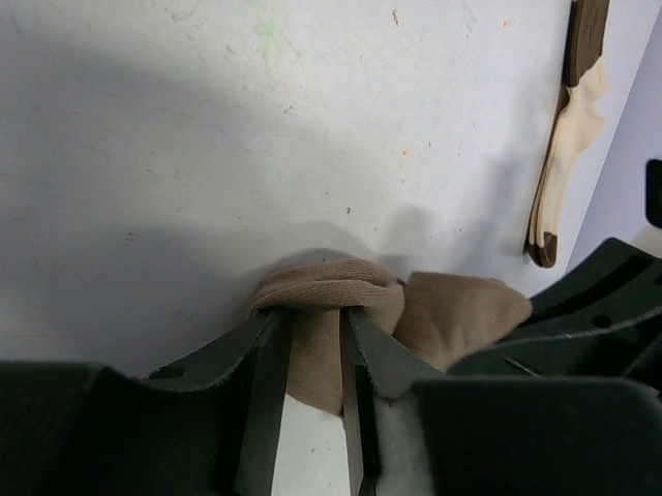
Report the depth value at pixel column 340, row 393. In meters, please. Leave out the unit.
0.174
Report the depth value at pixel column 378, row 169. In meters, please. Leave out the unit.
0.176
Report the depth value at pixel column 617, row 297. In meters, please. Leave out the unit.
0.191
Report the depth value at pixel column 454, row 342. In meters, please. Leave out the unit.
0.171
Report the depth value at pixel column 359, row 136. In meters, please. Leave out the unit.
0.159
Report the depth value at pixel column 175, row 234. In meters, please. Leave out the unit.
0.113
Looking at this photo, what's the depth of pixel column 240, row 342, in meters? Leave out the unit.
0.094
